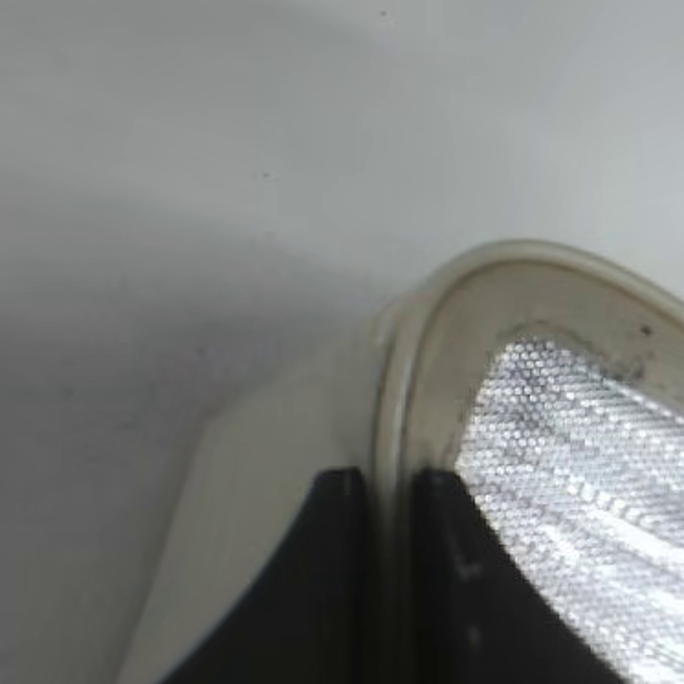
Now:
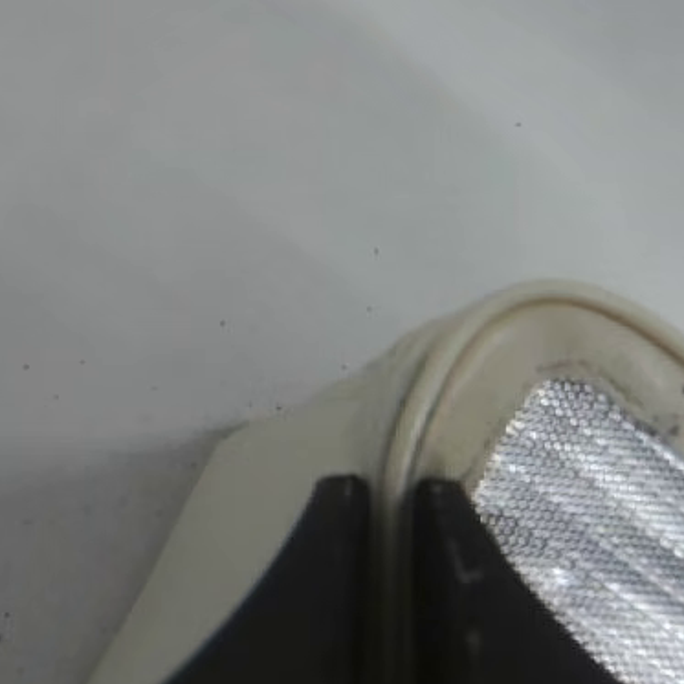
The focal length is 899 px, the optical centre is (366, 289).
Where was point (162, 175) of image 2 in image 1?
[37, 158]
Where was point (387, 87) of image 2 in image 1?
[249, 11]
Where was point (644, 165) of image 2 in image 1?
[532, 26]
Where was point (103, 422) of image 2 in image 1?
[39, 416]
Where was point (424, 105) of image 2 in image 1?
[291, 21]
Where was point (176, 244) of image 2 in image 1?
[70, 224]
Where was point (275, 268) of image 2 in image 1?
[177, 223]
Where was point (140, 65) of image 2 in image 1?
out of view
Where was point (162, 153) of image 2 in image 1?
[31, 136]
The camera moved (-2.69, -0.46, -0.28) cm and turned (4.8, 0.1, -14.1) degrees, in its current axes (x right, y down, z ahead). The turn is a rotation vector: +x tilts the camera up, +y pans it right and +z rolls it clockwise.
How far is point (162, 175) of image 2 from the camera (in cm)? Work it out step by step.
Same point in image 1: (37, 158)
Lens distortion: small
Corrected for the turn = (37, 158) rotated by (-4.8, -0.1, 14.1) degrees = (71, 158)
Shift in x = 71 - 162 = -91 px
Pixels from centre = 71 - 366 = -295 px
Depth = (focal length * move right - pixels from centre * move ahead) / shift = (899 * (-2.69) - (-295) * (-0.28)) / (-91) = (-2418.31 - 82.6) / (-91) = -2500.91 / (-91) = 27.5 cm
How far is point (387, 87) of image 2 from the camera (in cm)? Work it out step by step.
Same point in image 1: (249, 11)
Lens distortion: small
Corrected for the turn = (249, 11) rotated by (-4.8, -0.1, 14.1) degrees = (311, 71)
Shift in x = 311 - 387 = -76 px
Pixels from centre = 311 - 366 = -55 px
Depth = (focal length * move right - pixels from centre * move ahead) / shift = (899 * (-2.69) - (-55) * (-0.28)) / (-76) = (-2418.31 - 15.4) / (-76) = -2433.71 / (-76) = 32.0 cm
